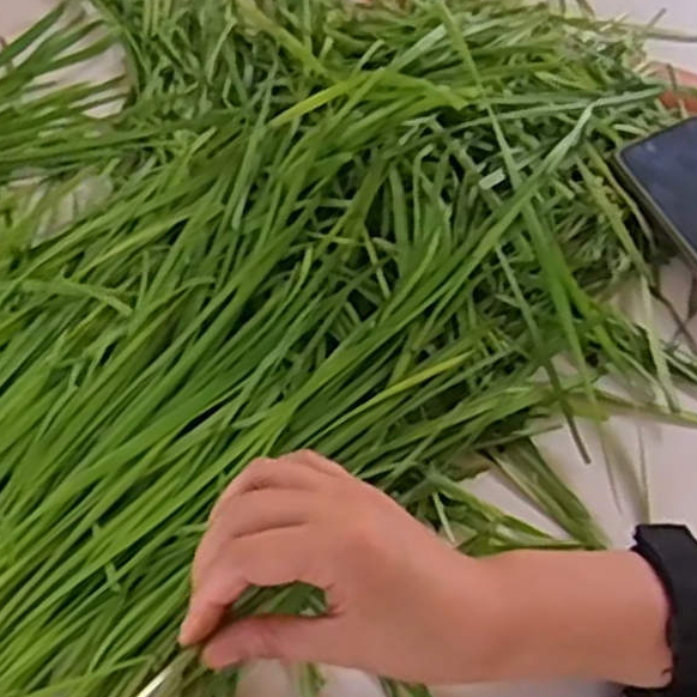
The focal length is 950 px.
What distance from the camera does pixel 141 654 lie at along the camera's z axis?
38.9 centimetres

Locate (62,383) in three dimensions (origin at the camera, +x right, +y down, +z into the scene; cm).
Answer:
(-13.9, 1.7, 45.7)

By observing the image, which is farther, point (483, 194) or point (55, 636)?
point (483, 194)

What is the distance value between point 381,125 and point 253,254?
3.68 inches

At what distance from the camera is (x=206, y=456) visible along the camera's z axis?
0.430 meters

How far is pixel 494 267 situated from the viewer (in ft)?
1.599

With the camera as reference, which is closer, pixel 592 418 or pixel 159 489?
pixel 159 489

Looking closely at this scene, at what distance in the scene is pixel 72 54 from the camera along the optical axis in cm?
65.0

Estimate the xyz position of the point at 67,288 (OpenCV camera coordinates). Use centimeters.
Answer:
(-14.3, -3.0, 48.2)

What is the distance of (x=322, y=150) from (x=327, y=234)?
48 mm

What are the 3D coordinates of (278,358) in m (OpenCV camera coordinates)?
(-0.034, 0.005, 0.455)

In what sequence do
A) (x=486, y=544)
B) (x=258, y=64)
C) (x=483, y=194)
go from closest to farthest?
(x=486, y=544)
(x=483, y=194)
(x=258, y=64)

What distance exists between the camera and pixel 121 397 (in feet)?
1.485

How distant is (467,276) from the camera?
47.6cm

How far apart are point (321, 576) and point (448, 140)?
0.270 metres

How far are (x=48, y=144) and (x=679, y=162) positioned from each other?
376mm

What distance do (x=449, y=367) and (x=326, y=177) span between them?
11.9 cm

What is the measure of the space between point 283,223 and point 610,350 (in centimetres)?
17.8

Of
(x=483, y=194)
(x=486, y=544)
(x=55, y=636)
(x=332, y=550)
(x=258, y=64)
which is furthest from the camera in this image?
(x=258, y=64)

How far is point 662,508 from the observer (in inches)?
17.84

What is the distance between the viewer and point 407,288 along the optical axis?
468 millimetres

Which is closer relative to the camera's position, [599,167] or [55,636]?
[55,636]

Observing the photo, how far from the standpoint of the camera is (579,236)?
0.515m
